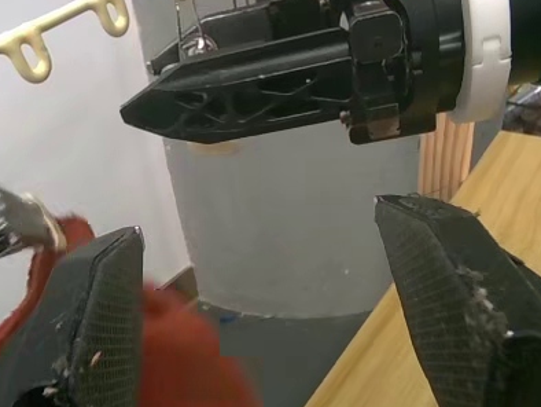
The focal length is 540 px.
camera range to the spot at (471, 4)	155 mm
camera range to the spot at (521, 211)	487 mm
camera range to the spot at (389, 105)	161 mm
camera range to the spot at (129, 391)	80 mm
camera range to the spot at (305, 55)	156 mm
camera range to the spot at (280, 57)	157 mm
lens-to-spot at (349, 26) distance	150 mm
